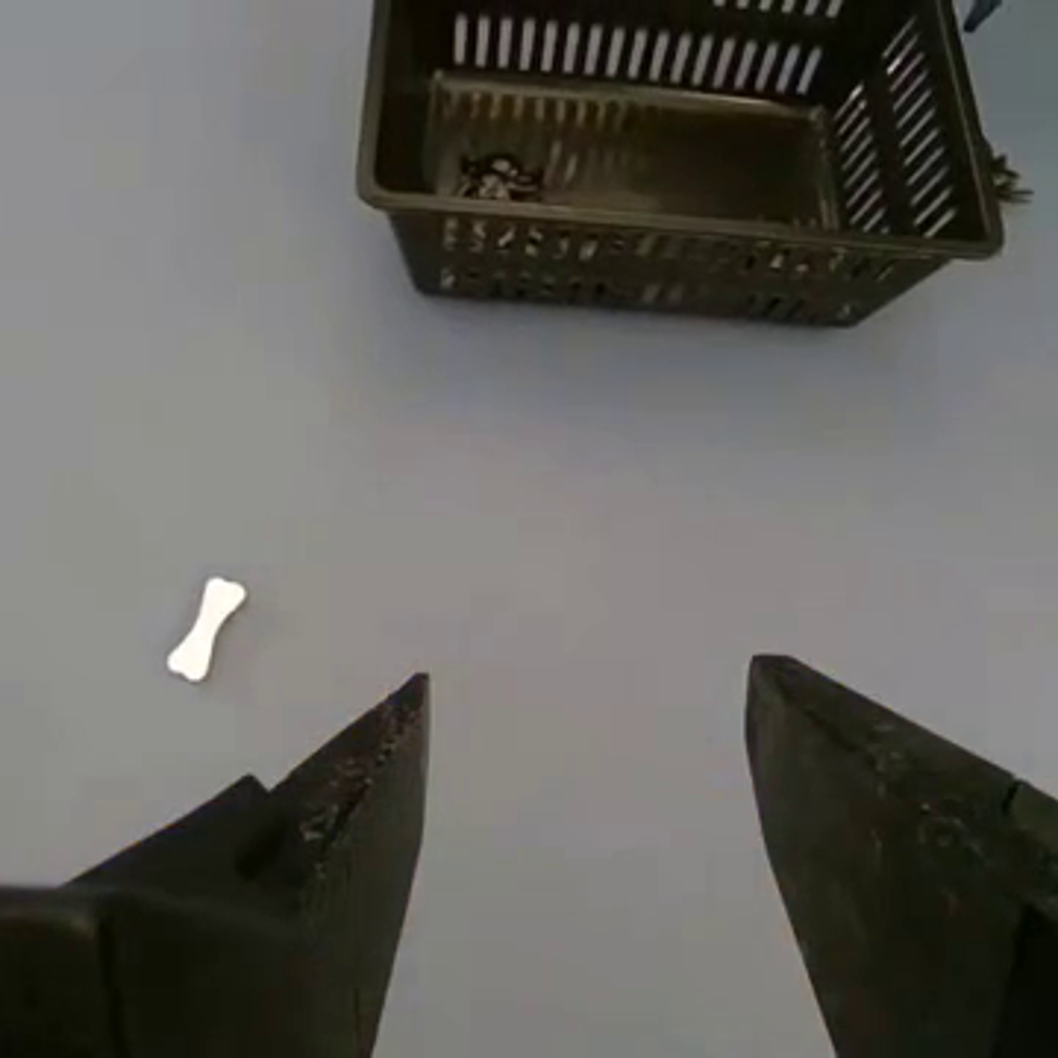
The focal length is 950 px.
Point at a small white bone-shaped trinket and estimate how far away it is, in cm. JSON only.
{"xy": [224, 592], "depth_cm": 23.0}
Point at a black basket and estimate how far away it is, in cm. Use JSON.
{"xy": [683, 157], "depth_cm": 29.7}
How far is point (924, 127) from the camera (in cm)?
25.6
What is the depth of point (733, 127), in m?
0.30
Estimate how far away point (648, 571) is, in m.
0.24
